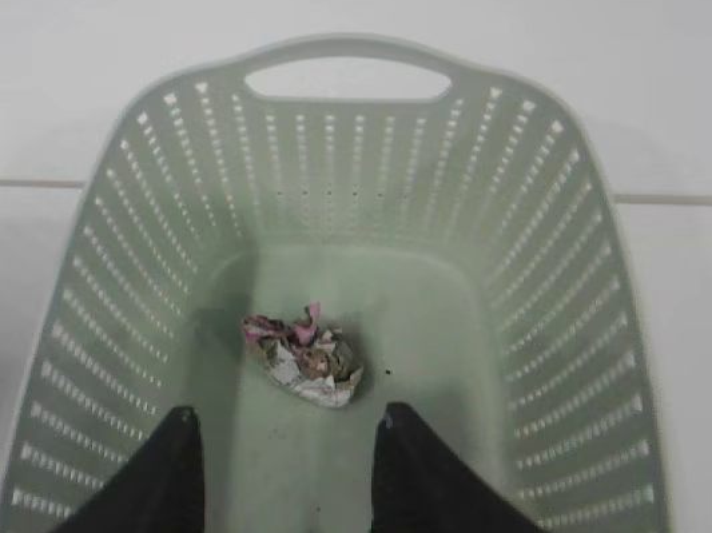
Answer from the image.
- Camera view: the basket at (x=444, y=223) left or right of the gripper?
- Right
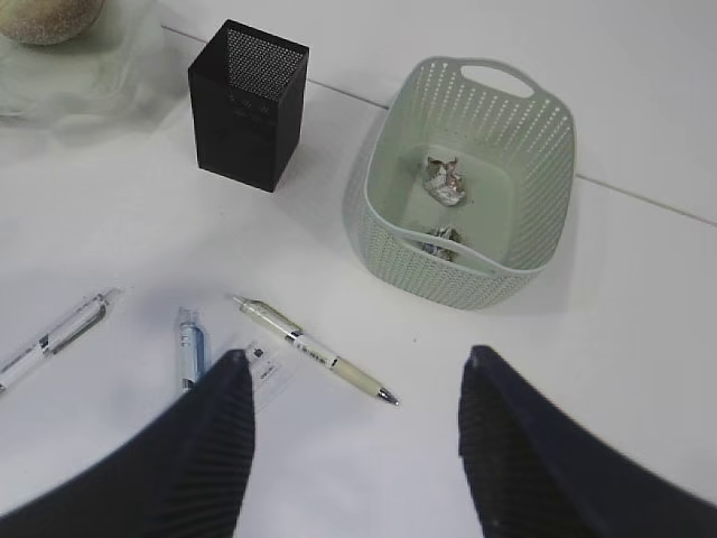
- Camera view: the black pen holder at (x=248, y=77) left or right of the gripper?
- Left
